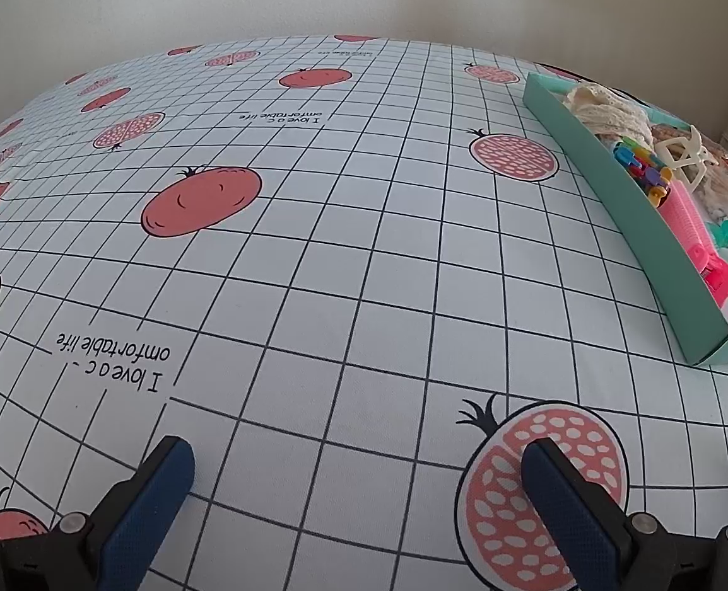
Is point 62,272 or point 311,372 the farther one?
point 62,272

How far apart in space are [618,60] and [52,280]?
716mm

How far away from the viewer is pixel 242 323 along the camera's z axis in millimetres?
141

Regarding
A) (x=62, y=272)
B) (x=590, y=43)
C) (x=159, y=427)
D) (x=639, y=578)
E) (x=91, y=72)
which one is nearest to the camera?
(x=639, y=578)

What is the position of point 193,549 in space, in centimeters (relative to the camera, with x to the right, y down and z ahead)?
(-5.0, 7.3, 8.8)

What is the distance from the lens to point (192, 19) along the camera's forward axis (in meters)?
0.493

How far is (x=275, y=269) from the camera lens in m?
0.159

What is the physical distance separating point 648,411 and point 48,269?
0.966 feet

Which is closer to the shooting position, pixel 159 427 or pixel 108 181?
pixel 159 427

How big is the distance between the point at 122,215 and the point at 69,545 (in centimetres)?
18.8

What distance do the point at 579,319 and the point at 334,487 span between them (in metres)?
0.116

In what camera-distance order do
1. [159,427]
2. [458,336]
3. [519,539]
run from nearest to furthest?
[519,539], [159,427], [458,336]

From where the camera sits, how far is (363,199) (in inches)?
7.48

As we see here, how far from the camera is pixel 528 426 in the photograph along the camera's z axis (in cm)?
11.5

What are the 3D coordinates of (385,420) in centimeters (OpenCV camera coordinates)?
(0.7, 3.9, 11.7)

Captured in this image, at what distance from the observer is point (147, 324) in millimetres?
141

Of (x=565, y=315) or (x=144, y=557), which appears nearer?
(x=144, y=557)

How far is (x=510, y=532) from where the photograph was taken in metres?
0.093

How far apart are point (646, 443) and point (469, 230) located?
0.120m

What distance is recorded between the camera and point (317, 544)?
92 mm

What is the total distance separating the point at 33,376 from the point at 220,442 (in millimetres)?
101

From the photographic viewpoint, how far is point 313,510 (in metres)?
0.099

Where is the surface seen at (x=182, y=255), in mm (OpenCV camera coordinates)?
(-84, -20, 166)
